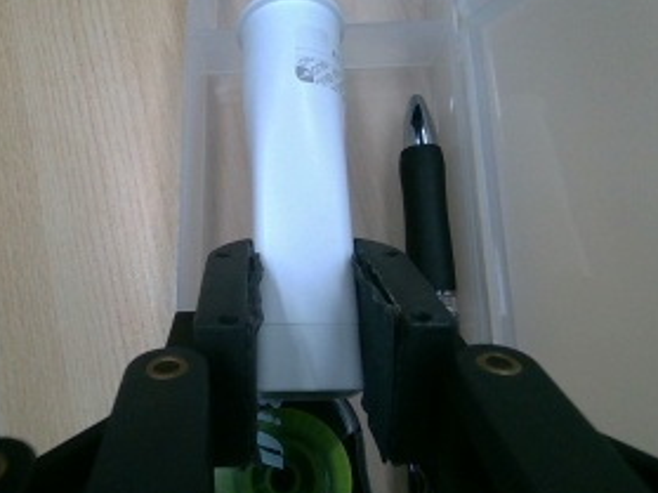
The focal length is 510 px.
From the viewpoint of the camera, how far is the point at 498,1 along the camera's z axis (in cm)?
16.2

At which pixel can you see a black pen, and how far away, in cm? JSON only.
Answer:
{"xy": [428, 218], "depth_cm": 13.3}

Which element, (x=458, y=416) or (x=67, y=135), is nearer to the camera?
(x=458, y=416)

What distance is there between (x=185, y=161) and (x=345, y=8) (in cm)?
6.9

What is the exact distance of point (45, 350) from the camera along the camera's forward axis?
5.11 inches

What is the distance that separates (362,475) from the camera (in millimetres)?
118

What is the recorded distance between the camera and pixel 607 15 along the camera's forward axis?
0.534ft

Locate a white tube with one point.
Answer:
(298,187)

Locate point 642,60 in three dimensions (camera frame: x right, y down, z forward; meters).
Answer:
(0.089, -0.054, 0.160)

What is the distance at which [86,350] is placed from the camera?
131 mm

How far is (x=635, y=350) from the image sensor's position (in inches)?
5.52

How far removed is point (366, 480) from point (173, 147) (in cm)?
10.2

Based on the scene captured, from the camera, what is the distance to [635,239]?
147mm

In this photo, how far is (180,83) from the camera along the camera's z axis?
14.9 centimetres

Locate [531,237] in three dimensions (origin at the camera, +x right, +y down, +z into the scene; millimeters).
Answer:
(54, -3, 146)

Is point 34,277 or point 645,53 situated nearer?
point 34,277

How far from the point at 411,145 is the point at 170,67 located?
0.248 feet

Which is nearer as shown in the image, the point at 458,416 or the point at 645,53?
the point at 458,416

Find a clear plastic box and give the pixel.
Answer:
[461, 104]

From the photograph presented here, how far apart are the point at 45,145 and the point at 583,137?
15.5 centimetres
